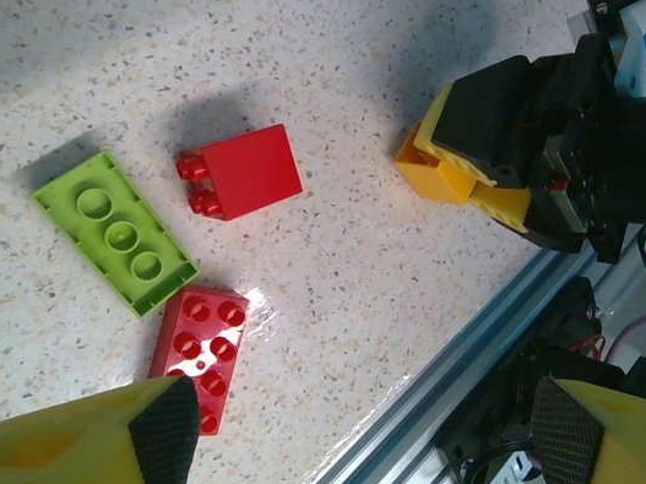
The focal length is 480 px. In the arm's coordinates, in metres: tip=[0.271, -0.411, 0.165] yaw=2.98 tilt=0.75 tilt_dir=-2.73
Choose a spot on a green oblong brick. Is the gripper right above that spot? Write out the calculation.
Green oblong brick: at (115, 232)
Spot straight below the gripper: (167, 285)
Offset right in the image ≈ -0.018 m
Offset up in the image ≈ 0.024 m
Image right, in the arm's axes = (cos(yaw), sin(yaw)) = (cos(2.98), sin(2.98)) = (-0.987, 0.161)
Image up, in the arm's axes = (-sin(yaw), cos(yaw)) = (-0.161, -0.987)
Move = offset right × image right + offset up × image up = -0.018 × (-0.987, 0.161) + 0.024 × (-0.161, -0.987) = (0.014, -0.027) m
Target = tip + move = (0.271, -0.411) + (0.014, -0.027) = (0.285, -0.438) m
Distance to move = √(0.014² + (-0.027)²) = 0.030 m
Lined up (within 0.02 m)? 0.030 ≥ 0.02, so no
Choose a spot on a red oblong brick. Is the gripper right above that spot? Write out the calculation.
Red oblong brick: at (201, 344)
Spot straight below the gripper: (167, 285)
Offset right in the image ≈ 0.011 m
Offset up in the image ≈ -0.026 m
Image right, in the arm's axes = (cos(yaw), sin(yaw)) = (cos(2.98), sin(2.98)) = (-0.987, 0.161)
Image up, in the arm's axes = (-sin(yaw), cos(yaw)) = (-0.161, -0.987)
Move = offset right × image right + offset up × image up = 0.011 × (-0.987, 0.161) + (-0.026) × (-0.161, -0.987) = (-0.007, 0.027) m
Target = tip + move = (0.271, -0.411) + (-0.007, 0.027) = (0.264, -0.384) m
Distance to move = √((-0.007)² + 0.027²) = 0.028 m
Lined up (within 0.02 m)? 0.028 ≥ 0.02, so no
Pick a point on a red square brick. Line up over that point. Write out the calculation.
Red square brick: at (243, 170)
Spot straight below the gripper: (167, 285)
Offset right in the image ≈ 0.027 m
Offset up in the image ≈ 0.049 m
Image right, in the arm's axes = (cos(yaw), sin(yaw)) = (cos(2.98), sin(2.98)) = (-0.987, 0.161)
Image up, in the arm's axes = (-sin(yaw), cos(yaw)) = (-0.161, -0.987)
Move = offset right × image right + offset up × image up = 0.027 × (-0.987, 0.161) + 0.049 × (-0.161, -0.987) = (-0.035, -0.044) m
Target = tip + move = (0.271, -0.411) + (-0.035, -0.044) = (0.236, -0.455) m
Distance to move = √((-0.035)² + (-0.044)²) = 0.056 m
Lined up before moving (within 0.02 m)? 0.056 ≥ 0.02, so no
